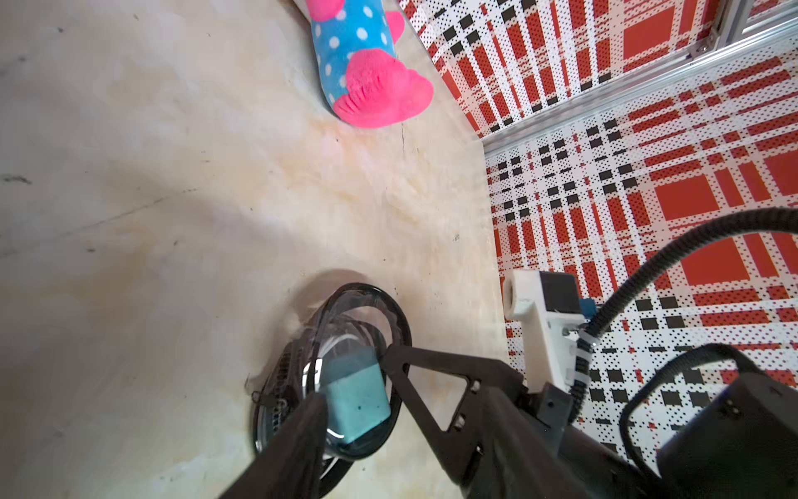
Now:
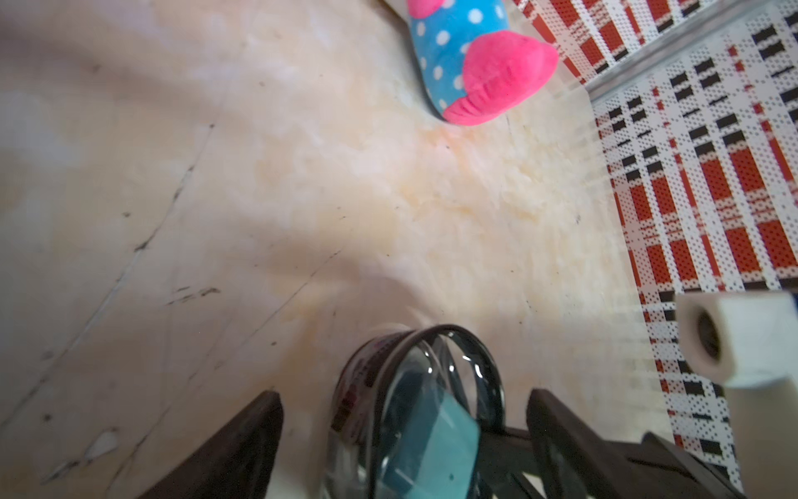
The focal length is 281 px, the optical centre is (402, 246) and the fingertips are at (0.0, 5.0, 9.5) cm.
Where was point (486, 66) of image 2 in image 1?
[363, 72]
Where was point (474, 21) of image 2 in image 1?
[361, 38]
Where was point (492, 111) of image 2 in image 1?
[370, 113]
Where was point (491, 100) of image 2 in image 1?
[367, 101]
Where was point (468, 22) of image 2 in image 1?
[355, 36]
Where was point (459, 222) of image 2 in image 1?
[337, 204]
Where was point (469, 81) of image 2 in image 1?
[350, 82]
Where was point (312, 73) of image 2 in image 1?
[199, 29]
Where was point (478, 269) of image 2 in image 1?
[349, 248]
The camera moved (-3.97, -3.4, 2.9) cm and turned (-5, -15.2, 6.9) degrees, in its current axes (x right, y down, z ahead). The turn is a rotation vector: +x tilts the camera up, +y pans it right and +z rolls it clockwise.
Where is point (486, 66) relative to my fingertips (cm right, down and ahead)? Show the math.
Match in image 1: (363, 72)
Lens distortion: small
With the camera's turn undone = (363, 72) rotated by (5, 15.2, -6.9) degrees = (415, 40)
Disparity in x = 415 - 486 = -71 px
Pixels from centre = 415 - 402 = 13 px
Depth = (focal length × move right - pixels from centre × move ahead) / disparity = (281 × (-3.97) - 13 × 2.9) / (-71) = (-1115.57 - 37.7) / (-71) = -1153.27 / (-71) = 16.2 cm
Right of the camera ≈ 4.9 cm
Down from the camera ≈ -9.7 cm
From the fingertips = (right, down, depth) - fingertips = (4.9, -9.7, 16.2) - (0.0, 5.0, 9.5) = (4.9, -14.7, 6.7) cm
Between the fingers? no
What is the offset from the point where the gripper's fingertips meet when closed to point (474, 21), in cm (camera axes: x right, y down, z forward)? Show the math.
Match in image 1: (361, 38)
Lens distortion: small
With the camera's turn undone = (361, 38) rotated by (5, 15.2, -6.9) degrees = (408, 4)
Disparity in x = 408 - 474 = -66 px
Pixels from centre = 408 - 402 = 6 px
Depth = (focal length × move right - pixels from centre × move ahead) / disparity = (281 × (-3.97) - 6 × 2.9) / (-66) = (-1115.57 - 17.4) / (-66) = -1132.97 / (-66) = 17.2 cm
Right of the camera ≈ 4.4 cm
Down from the camera ≈ -12.9 cm
From the fingertips = (right, down, depth) - fingertips = (4.4, -12.9, 17.2) - (0.0, 5.0, 9.5) = (4.4, -17.9, 7.7) cm
Between the fingers? no
